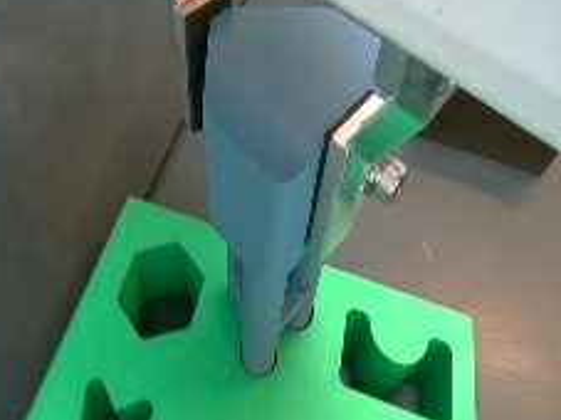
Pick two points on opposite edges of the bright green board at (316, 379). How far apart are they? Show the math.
Actual span ≈ 24.1 cm
Endpoints: (45, 379), (473, 379)
Span in pixels = 473 − 45 = 428 px
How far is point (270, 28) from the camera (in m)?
0.152
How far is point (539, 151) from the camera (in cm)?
33.8
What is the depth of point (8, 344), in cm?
24.5
